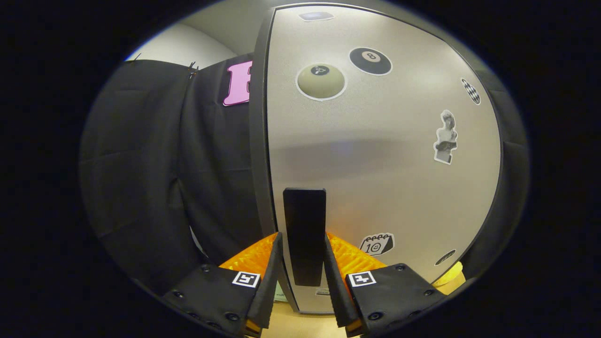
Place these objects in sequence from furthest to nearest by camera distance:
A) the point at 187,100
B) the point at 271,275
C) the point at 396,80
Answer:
the point at 187,100 > the point at 396,80 > the point at 271,275

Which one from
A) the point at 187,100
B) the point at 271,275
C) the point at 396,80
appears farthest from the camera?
the point at 187,100

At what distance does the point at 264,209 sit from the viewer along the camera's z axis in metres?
0.14

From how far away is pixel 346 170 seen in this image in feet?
0.41

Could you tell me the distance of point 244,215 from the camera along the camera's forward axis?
823 millimetres

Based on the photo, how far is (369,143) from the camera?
0.12 meters

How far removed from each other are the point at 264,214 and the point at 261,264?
0.07 meters

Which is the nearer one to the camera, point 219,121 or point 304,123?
point 304,123

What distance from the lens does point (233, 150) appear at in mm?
763

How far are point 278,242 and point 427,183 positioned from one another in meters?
0.16

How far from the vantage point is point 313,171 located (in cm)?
13.1

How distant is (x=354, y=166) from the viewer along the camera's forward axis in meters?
0.12

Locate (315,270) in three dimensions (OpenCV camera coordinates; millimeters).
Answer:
(14, 113, 124)

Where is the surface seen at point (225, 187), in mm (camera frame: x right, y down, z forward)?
(-443, 97, 793)

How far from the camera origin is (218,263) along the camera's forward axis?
919 millimetres

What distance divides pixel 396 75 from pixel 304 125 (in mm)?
115

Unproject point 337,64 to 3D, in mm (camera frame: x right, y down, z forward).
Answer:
(35, -120, 107)

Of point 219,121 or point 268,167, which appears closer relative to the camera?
point 268,167

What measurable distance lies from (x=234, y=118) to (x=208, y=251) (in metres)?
1.16

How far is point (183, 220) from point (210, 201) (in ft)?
1.01

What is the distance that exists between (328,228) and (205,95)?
109.3 centimetres

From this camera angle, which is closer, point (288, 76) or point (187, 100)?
point (288, 76)

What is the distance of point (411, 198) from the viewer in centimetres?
11.8
